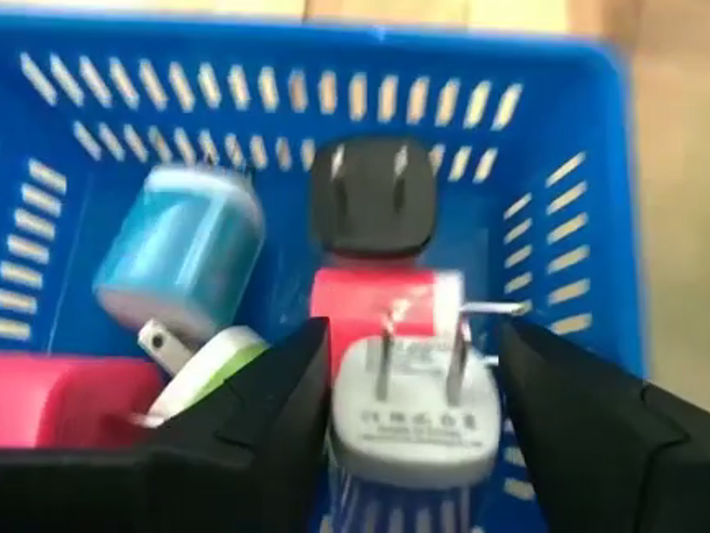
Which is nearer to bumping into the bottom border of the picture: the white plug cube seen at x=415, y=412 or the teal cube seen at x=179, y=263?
the white plug cube

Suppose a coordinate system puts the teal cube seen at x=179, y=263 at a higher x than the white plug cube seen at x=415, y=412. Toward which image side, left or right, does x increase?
left

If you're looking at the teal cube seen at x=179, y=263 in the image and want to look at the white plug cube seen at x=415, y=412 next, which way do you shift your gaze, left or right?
right

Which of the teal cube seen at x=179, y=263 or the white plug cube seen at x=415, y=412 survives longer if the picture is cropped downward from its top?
the white plug cube

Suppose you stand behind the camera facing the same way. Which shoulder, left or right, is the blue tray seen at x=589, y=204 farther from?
left

